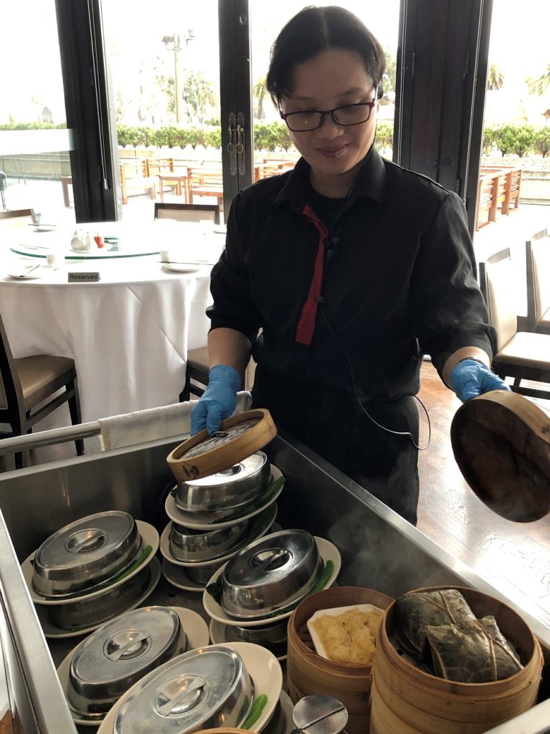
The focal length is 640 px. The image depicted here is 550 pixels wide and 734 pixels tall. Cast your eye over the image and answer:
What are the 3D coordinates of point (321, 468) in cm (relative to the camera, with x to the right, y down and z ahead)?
(7, 16, 103)

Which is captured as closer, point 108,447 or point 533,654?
point 533,654

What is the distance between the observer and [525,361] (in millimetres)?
2850

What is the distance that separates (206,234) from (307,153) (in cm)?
268

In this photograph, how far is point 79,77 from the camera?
16.3 ft

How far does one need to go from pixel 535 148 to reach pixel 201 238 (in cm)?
194

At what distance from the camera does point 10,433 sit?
251 cm

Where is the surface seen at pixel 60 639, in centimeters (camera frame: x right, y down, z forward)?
(-30, 38, 89)

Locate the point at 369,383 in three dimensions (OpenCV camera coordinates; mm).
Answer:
(166, 30, 1130)

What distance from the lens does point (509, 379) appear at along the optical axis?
3699 millimetres

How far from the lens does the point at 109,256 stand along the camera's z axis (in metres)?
2.99

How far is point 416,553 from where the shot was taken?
82 cm

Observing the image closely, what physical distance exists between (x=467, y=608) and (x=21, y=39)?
18.0ft

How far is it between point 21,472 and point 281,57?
31.2 inches

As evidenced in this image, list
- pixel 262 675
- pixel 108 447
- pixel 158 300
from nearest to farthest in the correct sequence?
pixel 262 675 → pixel 108 447 → pixel 158 300

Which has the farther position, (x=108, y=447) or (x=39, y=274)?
(x=39, y=274)

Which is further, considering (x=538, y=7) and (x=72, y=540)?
(x=538, y=7)

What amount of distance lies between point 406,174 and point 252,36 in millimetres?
3601

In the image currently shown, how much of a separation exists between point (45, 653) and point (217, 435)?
43 cm

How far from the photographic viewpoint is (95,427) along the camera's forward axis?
3.69 ft

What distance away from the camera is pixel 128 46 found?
4832 mm

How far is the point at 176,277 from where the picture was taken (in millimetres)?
2592

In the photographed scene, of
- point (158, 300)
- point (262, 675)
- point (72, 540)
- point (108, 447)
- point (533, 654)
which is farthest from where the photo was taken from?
point (158, 300)
